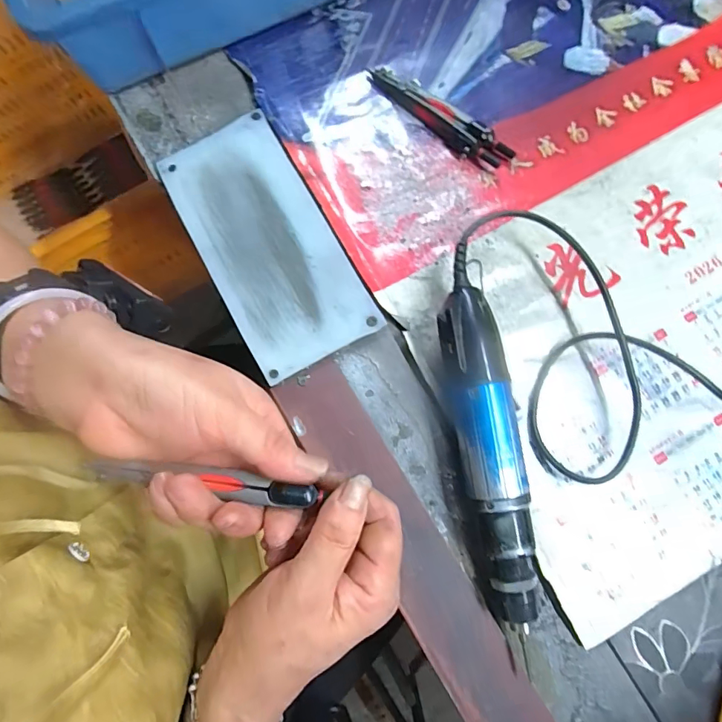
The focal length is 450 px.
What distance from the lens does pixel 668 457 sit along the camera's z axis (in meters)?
0.314

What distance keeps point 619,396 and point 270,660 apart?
0.916 ft

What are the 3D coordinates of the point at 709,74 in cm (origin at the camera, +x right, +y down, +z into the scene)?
(28.7, -23.6, 36.9)

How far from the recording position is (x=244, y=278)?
0.330m

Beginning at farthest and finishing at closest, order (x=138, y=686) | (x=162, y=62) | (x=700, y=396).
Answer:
1. (x=162, y=62)
2. (x=700, y=396)
3. (x=138, y=686)

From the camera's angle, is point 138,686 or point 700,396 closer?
point 138,686

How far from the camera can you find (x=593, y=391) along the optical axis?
0.322m

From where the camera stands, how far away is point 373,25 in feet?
1.243

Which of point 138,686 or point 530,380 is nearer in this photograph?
point 138,686

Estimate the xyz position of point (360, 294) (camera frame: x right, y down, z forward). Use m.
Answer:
(0.000, -0.049, 0.327)

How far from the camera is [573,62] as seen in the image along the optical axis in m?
0.373

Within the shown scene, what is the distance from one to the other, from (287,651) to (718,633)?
0.941ft

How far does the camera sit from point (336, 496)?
218 millimetres

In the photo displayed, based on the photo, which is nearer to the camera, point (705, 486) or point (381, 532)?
point (381, 532)

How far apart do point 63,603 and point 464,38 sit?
472mm

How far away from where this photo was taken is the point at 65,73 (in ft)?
2.146

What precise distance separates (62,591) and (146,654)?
50 mm

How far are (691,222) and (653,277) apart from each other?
0.185 feet

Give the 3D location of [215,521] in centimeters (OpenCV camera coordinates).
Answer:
(-6.5, 7.2, 20.1)

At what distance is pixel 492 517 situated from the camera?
0.276 metres

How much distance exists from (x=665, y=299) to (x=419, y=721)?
78.8 cm

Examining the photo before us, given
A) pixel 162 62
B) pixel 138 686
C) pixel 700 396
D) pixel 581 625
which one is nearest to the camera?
pixel 138 686

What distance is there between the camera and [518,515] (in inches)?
10.70
